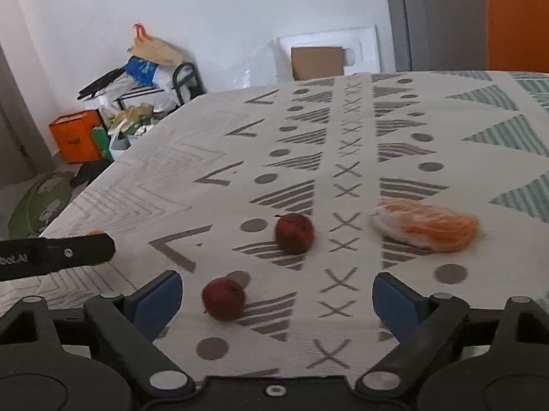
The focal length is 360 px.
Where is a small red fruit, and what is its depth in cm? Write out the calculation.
Position in the image: (223, 297)
Edges: (204, 306), (244, 293)
Size in the image = √((244 − 204)² + (306 − 293)²) = 42 px
Real size ≈ 2.3 cm
Depth = focal length × real size ÷ size in the image = 360 × 2.3 ÷ 42 = 19.7 cm
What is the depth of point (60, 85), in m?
2.122
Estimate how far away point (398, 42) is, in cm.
145.1
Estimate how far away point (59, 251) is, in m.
0.161
